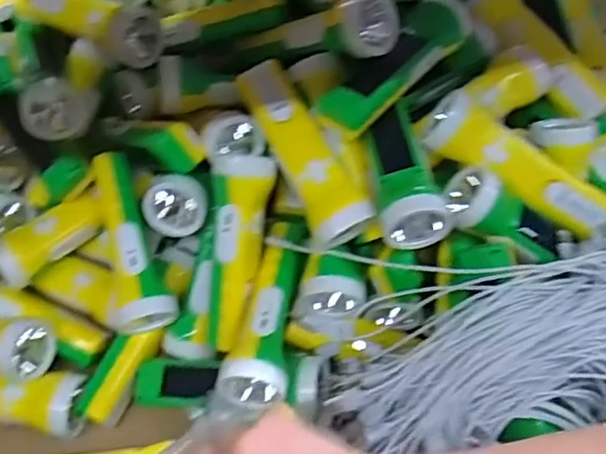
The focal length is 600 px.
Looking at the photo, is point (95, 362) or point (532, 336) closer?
point (532, 336)

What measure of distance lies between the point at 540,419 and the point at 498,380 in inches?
2.78

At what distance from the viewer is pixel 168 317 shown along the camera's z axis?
1.712ft

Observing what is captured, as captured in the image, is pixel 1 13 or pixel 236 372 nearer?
pixel 236 372

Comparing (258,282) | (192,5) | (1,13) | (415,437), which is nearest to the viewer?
(415,437)

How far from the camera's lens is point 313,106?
0.506 metres

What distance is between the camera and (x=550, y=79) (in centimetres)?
54.7

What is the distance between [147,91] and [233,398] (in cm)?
28.9

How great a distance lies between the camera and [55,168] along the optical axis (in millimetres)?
539

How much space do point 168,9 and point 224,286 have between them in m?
0.291

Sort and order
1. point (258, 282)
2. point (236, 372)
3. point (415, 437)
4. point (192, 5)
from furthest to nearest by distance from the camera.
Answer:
point (192, 5) → point (258, 282) → point (236, 372) → point (415, 437)

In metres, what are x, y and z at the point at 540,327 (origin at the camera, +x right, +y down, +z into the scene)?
(0.164, 0.069, 0.423)

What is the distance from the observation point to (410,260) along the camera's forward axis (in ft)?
1.655

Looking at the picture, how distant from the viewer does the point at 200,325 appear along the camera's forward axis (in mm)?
531

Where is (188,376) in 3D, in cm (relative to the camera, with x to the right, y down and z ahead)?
(-10.1, 13.2, 53.1)

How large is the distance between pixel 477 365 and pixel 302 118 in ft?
0.772

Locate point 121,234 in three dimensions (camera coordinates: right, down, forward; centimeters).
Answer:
(-16.0, 0.6, 52.5)

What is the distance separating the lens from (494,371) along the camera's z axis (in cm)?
42.4

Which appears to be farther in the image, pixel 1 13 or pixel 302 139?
pixel 1 13

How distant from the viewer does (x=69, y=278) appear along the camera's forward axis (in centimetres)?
56.4

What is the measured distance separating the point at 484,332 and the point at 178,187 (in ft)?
0.895

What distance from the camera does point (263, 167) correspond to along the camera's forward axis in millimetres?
499

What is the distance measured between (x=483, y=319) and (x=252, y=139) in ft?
0.808
